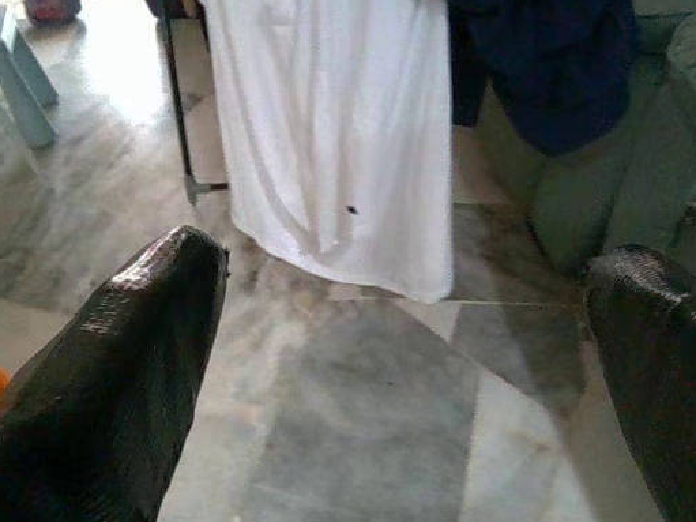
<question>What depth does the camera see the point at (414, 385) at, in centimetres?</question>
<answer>95.3 centimetres</answer>
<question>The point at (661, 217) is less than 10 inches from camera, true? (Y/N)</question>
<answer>N</answer>
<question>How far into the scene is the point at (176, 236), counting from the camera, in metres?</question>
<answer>0.091 metres</answer>
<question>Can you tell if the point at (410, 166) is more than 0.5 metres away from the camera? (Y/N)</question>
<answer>Y</answer>
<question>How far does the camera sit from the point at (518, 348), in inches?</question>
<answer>39.3 inches</answer>
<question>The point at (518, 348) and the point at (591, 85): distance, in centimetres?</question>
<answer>50.5 centimetres</answer>
